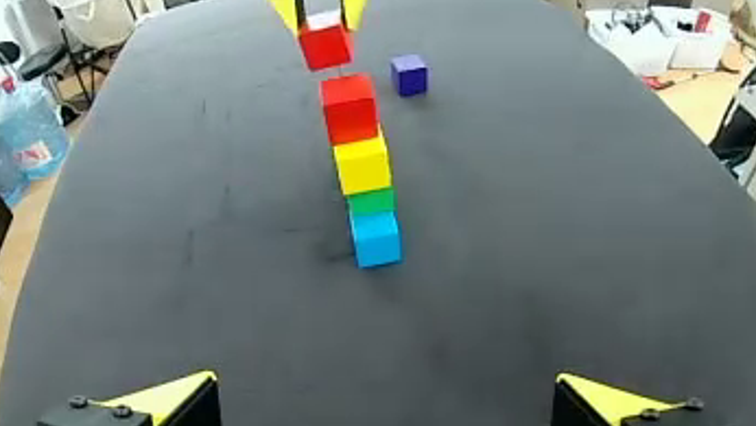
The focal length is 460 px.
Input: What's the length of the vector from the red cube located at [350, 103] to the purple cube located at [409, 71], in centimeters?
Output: Best guess: 20.9 centimeters.
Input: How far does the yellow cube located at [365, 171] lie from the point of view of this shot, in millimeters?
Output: 277 millimeters or so.
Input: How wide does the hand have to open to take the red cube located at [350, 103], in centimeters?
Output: Looks like 3.2 centimeters.
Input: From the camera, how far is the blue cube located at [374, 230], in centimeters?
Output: Its depth is about 30.8 centimeters.
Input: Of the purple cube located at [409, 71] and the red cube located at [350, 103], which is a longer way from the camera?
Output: The purple cube, it's more distant.
